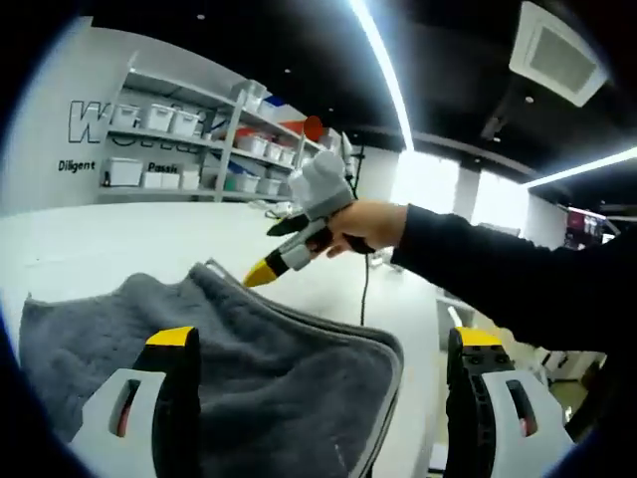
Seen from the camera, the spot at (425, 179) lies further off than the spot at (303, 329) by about four hundred eighty-four centimetres.
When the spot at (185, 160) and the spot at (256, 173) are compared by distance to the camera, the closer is the spot at (185, 160).
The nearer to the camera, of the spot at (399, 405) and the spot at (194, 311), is the spot at (399, 405).
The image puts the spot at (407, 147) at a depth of four hundred eighty-six centimetres.
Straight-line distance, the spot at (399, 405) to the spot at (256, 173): three hundred ninety-five centimetres.
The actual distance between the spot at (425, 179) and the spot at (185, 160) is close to five hundred forty-two centimetres.
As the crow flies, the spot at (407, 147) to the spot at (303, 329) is five hundred seventy-two centimetres.
